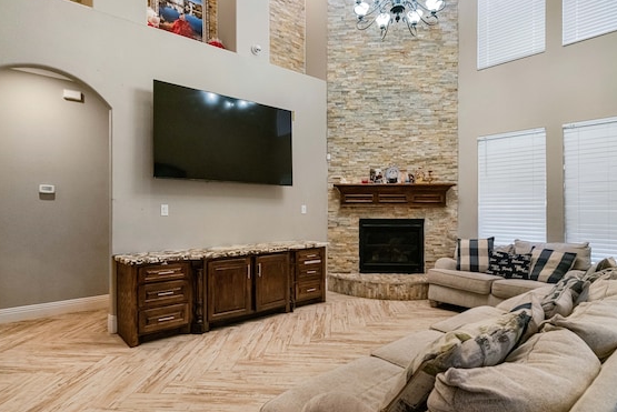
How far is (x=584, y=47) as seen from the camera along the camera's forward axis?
173 inches

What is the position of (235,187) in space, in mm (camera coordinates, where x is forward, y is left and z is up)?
(4519, 926, 237)

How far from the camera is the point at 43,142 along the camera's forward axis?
413 cm

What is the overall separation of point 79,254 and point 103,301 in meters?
0.67

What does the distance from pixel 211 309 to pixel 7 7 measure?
3199mm

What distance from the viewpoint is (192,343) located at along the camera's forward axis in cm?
335

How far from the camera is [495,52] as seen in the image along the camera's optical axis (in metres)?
5.20

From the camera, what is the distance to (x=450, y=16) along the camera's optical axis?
5595 mm

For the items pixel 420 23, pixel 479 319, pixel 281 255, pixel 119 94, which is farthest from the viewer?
pixel 420 23

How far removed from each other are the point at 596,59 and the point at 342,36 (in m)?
3.43

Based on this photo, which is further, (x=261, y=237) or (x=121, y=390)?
(x=261, y=237)

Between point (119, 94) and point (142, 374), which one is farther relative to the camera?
point (119, 94)

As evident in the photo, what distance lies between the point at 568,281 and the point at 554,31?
3926 millimetres

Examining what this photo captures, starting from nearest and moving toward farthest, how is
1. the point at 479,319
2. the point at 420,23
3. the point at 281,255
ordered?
the point at 479,319, the point at 281,255, the point at 420,23

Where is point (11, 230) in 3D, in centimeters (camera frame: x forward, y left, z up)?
(396, 327, -27)

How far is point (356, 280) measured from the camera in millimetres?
5172

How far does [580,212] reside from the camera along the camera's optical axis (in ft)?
14.6

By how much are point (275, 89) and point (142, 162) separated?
2109mm

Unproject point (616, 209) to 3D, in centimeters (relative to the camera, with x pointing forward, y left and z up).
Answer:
(418, -361, -4)

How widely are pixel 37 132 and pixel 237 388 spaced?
3.70 meters

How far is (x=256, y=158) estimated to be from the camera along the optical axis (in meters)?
4.55

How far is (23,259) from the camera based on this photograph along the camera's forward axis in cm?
403

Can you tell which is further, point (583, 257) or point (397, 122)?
point (397, 122)
